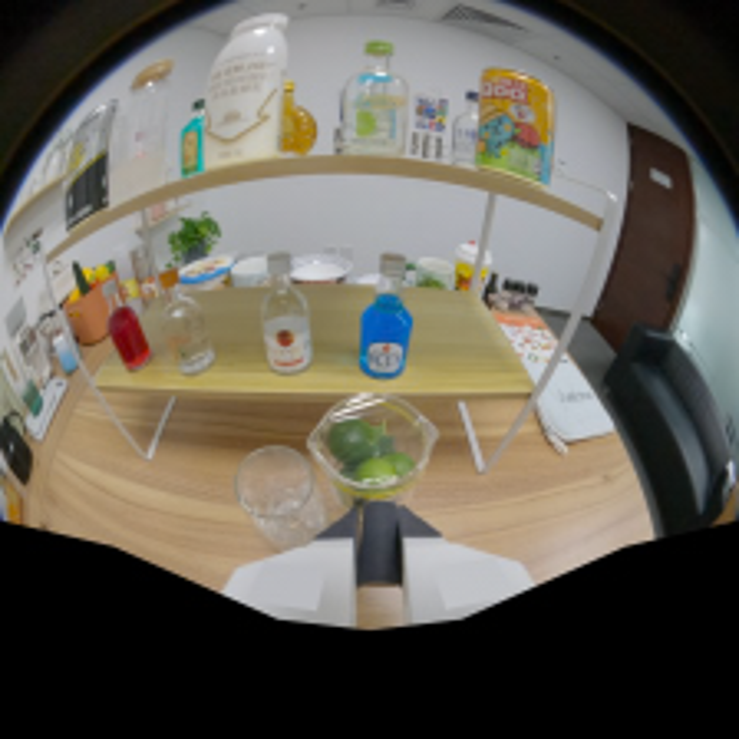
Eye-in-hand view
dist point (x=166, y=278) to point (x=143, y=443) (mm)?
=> 307 mm
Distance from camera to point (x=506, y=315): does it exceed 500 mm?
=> yes
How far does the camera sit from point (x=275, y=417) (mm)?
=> 398 mm
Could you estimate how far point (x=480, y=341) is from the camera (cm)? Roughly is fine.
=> 29 cm
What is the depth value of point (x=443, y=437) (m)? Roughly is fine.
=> 0.39 m
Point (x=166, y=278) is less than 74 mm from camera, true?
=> no
